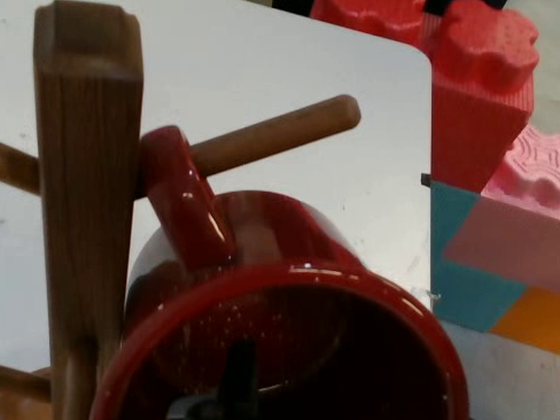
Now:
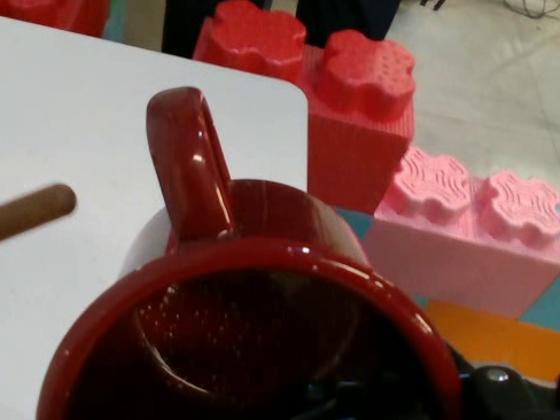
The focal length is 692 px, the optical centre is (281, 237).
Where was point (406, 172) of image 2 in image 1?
[518, 150]
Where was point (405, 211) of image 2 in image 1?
[514, 191]
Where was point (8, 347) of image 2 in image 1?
hidden
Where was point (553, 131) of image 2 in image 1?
out of view
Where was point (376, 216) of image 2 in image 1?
[483, 194]
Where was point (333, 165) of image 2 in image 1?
[443, 138]
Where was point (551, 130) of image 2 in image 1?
out of view
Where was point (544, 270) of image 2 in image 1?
out of view
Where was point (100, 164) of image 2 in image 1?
[225, 118]
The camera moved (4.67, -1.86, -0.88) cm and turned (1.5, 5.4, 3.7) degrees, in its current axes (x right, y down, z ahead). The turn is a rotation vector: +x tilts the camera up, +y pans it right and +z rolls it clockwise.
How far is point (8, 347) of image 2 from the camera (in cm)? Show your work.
In image 1: hidden, so can't triangulate
Depth by eye ≈ 47.4 cm
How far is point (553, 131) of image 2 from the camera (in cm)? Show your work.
In image 1: out of view, so can't triangulate
Depth by eye ≈ 190.5 cm
